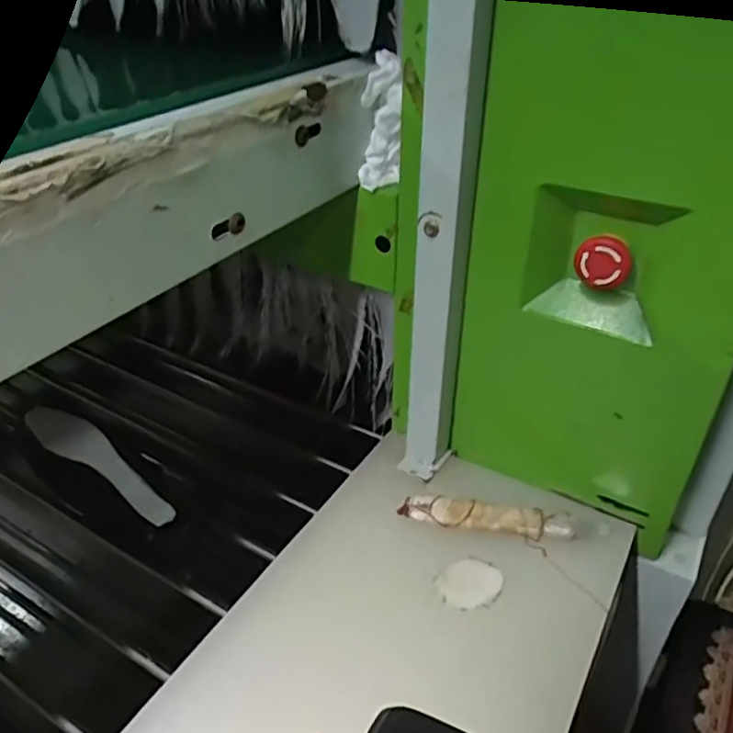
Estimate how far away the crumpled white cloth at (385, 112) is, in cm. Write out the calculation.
Endpoints: (383, 49), (378, 188)
Physical span ≈ 10.8 cm
Apparent span = √((383 - 378)² + (188 - 49)²) = 139 px
Focal length ≈ 640 px
Depth = focal length · physical span / apparent span = 640 · 10.8 / 139 = 49.7 cm
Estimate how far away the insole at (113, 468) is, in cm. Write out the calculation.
Endpoints: (30, 409), (176, 513)
Physical span ≈ 16.8 cm
Apparent span = √((176 - 30)² + (513 - 409)²) = 179 px
Depth = focal length · physical span / apparent span = 640 · 16.8 / 179 = 60.1 cm
